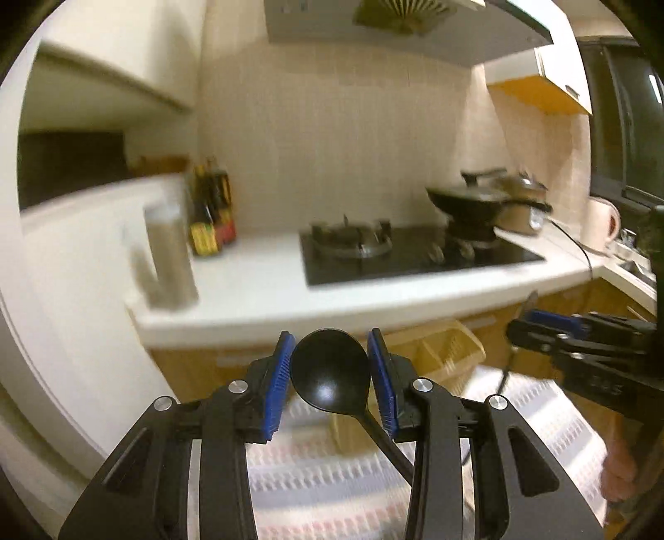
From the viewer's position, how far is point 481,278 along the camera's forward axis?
19.47 inches

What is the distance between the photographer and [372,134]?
835 mm

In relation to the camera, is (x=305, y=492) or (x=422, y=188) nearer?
(x=305, y=492)

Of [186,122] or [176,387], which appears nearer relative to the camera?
[176,387]

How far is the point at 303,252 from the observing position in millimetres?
665

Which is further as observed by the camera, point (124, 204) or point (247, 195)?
point (247, 195)

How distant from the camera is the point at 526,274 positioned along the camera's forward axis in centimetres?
50.6

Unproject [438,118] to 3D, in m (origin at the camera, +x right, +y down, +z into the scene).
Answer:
(0.431, -0.637, 0.833)

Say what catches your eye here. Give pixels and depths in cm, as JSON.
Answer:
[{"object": "black gas hob", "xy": [415, 253], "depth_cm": 63.1}, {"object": "yellow slotted utensil basket", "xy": [436, 353], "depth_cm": 31.1}, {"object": "patterned cloth", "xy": [332, 477], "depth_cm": 25.1}, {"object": "black plastic ladle", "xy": [329, 371], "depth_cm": 11.0}, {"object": "wok", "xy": [464, 204], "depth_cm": 64.5}, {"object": "white counter", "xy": [257, 299], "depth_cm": 45.4}]

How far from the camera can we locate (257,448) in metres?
0.287

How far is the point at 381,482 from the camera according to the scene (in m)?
0.237

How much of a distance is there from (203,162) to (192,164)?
4.2 centimetres

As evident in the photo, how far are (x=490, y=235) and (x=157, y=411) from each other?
33.77 inches

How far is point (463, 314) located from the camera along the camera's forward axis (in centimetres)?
46.8

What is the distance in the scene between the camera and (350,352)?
0.372ft

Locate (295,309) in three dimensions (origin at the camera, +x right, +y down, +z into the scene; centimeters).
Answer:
(-6.2, 5.8, 42.0)

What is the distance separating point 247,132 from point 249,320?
700 mm

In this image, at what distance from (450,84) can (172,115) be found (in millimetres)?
1102
